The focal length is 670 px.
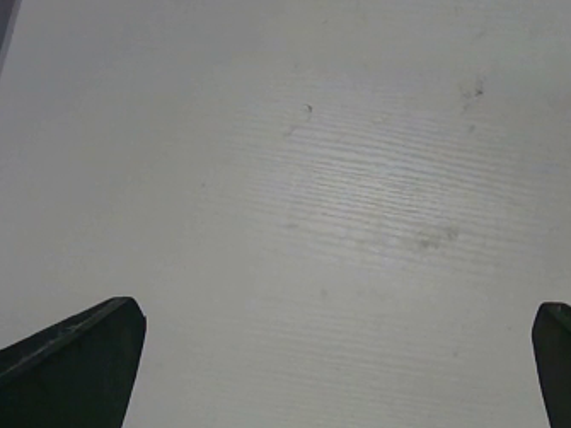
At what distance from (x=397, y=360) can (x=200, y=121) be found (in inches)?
6.92

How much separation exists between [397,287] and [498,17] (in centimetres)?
16.4

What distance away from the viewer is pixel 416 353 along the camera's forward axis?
1.108ft

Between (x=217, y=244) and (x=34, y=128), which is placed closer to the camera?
(x=217, y=244)

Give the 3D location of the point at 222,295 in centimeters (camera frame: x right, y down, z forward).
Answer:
(-3.3, 4.5, 36.7)

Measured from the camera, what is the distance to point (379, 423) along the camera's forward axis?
1.095ft

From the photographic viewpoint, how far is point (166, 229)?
1.256ft

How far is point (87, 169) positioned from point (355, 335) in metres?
0.183

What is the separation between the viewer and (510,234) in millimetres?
342

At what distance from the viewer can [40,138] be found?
413mm

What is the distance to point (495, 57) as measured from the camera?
366 millimetres

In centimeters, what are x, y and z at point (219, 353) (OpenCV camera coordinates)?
(-3.5, 7.5, 36.0)

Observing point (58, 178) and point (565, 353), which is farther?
point (58, 178)

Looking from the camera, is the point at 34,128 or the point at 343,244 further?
the point at 34,128

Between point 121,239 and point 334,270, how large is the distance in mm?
123

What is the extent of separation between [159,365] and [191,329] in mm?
26

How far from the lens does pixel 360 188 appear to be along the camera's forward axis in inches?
14.36

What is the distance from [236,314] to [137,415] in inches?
2.94

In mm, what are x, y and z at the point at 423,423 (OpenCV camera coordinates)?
(70, 106, 329)

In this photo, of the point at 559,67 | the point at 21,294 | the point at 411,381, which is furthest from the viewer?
the point at 21,294

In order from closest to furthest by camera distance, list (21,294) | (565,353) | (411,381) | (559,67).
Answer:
(565,353)
(411,381)
(559,67)
(21,294)

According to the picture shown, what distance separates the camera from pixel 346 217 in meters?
0.363

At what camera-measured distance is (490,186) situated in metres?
0.350
